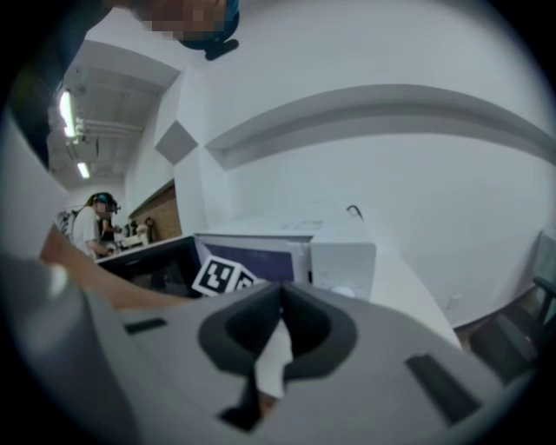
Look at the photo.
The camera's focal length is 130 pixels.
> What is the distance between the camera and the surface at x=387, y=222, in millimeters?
~501mm
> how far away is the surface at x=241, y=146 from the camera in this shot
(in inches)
~29.7in
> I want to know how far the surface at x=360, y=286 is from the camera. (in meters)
~0.140m
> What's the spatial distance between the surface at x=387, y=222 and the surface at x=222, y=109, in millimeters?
~1039mm
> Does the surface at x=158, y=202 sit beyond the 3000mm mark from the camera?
no
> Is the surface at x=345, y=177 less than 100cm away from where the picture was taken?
yes
